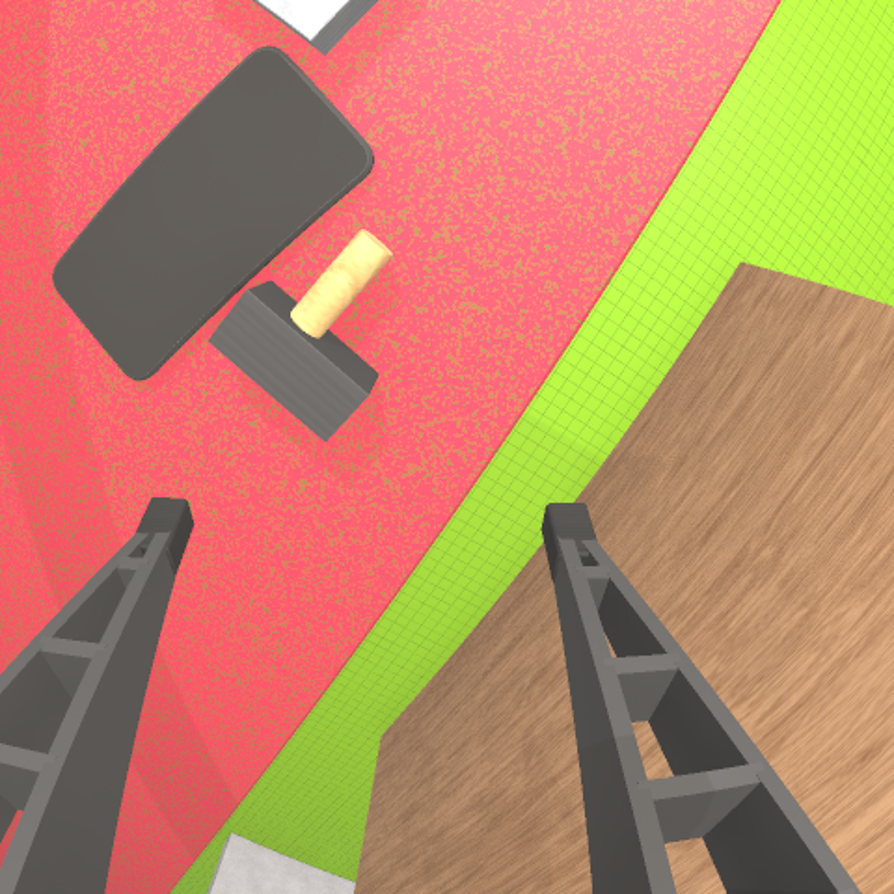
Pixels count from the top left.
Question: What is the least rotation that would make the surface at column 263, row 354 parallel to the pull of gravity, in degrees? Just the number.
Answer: 90

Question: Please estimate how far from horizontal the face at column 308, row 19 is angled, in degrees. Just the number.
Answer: 0

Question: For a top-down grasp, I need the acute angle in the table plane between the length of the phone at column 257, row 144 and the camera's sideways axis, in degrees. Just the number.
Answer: 38

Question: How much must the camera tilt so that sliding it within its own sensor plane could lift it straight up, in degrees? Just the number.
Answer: 68

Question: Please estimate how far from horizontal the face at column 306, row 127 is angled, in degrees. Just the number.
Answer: 0

